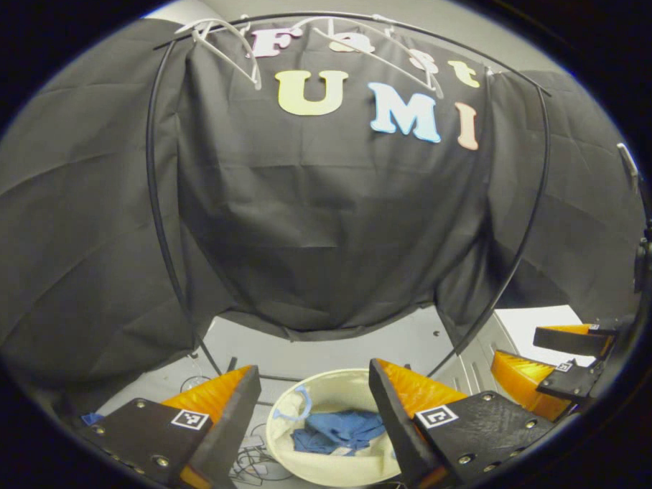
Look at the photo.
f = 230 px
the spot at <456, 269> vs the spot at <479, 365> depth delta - 61.1 centimetres.
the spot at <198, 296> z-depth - 100.0 centimetres.
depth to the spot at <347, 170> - 85.0 centimetres.
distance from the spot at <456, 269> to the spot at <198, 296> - 137.7 centimetres.
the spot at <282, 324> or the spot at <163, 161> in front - The spot at <163, 161>.
